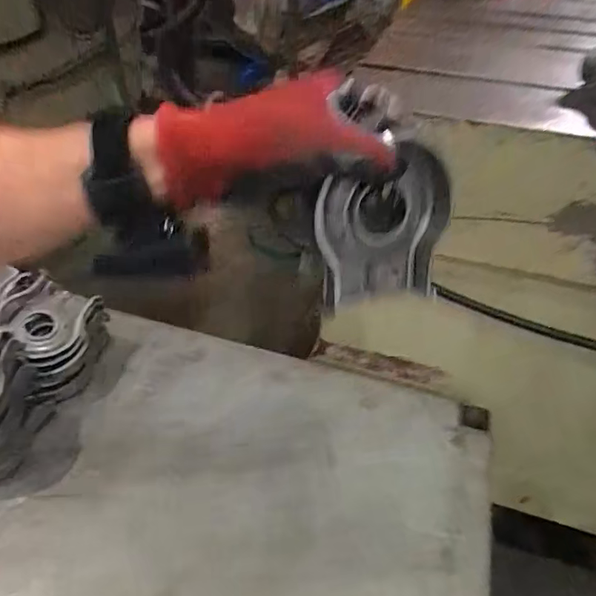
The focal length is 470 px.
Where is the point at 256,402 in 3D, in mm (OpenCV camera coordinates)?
(-57, 144, 651)

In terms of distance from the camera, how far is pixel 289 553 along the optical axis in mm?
501

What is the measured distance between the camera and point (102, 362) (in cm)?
69.1

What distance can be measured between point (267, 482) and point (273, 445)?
5.1 cm

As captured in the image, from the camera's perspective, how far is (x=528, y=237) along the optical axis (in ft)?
1.66

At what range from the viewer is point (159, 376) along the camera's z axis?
67.8cm

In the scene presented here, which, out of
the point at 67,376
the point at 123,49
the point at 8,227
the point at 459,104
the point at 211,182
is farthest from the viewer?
the point at 123,49

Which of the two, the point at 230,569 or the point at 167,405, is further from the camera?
the point at 167,405

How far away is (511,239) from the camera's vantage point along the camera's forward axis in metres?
0.51

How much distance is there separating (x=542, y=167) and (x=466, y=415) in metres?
0.34

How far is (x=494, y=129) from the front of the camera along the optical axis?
1.457ft

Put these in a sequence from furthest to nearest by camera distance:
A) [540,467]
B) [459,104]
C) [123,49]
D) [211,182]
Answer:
1. [123,49]
2. [540,467]
3. [459,104]
4. [211,182]

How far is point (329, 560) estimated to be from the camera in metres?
0.50

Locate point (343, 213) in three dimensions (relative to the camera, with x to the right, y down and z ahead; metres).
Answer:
(0.031, -0.058, 0.322)

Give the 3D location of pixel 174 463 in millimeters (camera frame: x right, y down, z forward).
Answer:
(-150, 202, 574)

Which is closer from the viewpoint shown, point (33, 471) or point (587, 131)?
point (587, 131)

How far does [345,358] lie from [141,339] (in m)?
0.32

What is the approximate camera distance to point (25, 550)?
49.8 cm

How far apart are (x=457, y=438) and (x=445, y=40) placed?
26.95 inches

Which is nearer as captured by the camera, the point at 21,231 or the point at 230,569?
the point at 21,231

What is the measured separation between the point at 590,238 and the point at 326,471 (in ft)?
1.30

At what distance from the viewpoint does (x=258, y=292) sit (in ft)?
2.24

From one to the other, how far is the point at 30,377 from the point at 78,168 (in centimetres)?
44.2
